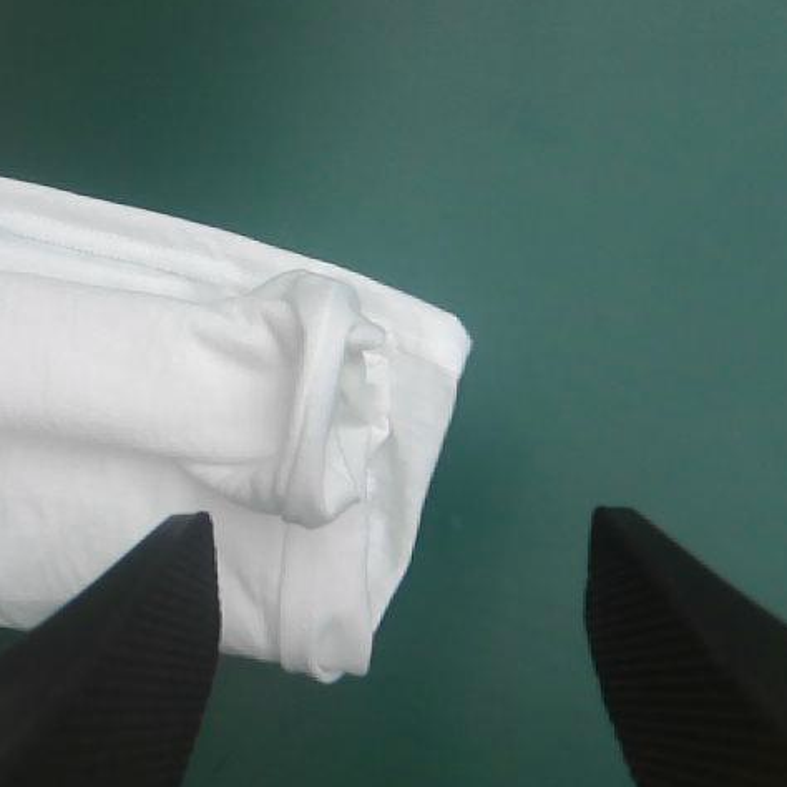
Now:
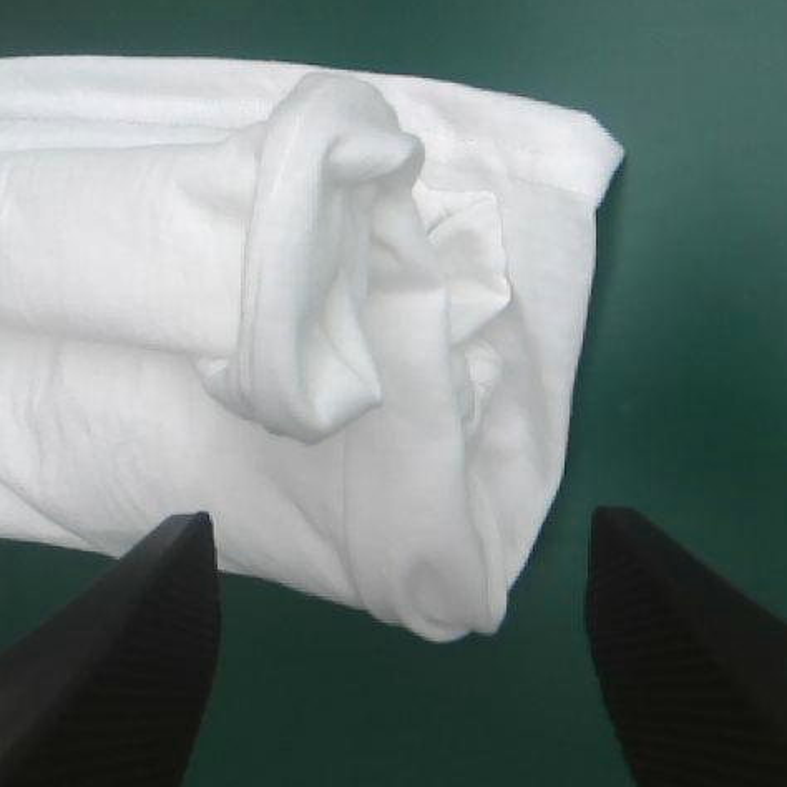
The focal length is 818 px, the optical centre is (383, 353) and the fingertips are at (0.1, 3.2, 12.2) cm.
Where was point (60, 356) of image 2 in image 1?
[3, 451]
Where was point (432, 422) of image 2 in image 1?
[351, 519]
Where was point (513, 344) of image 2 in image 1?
[384, 467]
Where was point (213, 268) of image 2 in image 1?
[224, 398]
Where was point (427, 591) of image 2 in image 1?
[327, 643]
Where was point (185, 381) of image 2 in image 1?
[155, 478]
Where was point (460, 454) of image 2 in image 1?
[364, 542]
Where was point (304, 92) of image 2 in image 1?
[315, 284]
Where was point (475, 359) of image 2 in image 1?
[368, 476]
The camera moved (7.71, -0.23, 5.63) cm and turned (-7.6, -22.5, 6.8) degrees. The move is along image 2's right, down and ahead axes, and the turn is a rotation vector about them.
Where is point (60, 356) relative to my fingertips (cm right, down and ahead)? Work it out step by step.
In image 1: (3, 451)
Lens distortion: small
Without the rotation = (3, 451) rotated by (7.6, 22.5, -6.8) degrees = (356, 359)
Parallax in x = 356 - 60 = 296 px
Pixels from centre = 356 - 383 = -27 px
Depth = (focal length · move right - pixels from centre · move ahead) / parallax = (818 · 7.71 - (-27) · 5.63) / 296 = (6306.78 - (-152.01)) / 296 = 6458.79 / 296 = 21.8 cm
Right of the camera = (x - centre x) · depth / focal length = (60 - 383) · 21.8 / 818 = -8.6 cm
Down from the camera = (y - centre y) · depth / focal length = (356 - 353) · 21.8 / 818 = 0.1 cm
Offset = (right, down, depth) - fingertips = (-8.6, 0.1, 21.8) - (0.1, 3.2, 12.2) = (-8.7, -3.1, 9.6) cm
Between the fingers? no
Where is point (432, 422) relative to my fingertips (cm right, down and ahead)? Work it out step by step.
In image 1: (351, 519)
Lens distortion: small
Without the rotation = (351, 519) rotated by (7.6, 22.5, -6.8) degrees = (697, 397)
Parallax in x = 697 - 432 = 265 px
Pixels from centre = 697 - 383 = 314 px
Depth = (focal length · move right - pixels from centre · move ahead) / parallax = (818 · 7.71 - 314 · 5.63) / 265 = (6306.78 - 1767.82) / 265 = 4538.96 / 265 = 17.1 cm
Right of the camera = (x - centre x) · depth / focal length = (432 - 383) · 17.1 / 818 = 1.0 cm
Down from the camera = (y - centre y) · depth / focal length = (422 - 353) · 17.1 / 818 = 1.4 cm
Offset = (right, down, depth) - fingertips = (1.0, 1.4, 17.1) - (0.1, 3.2, 12.2) = (0.9, -1.8, 4.9) cm
Between the fingers? no
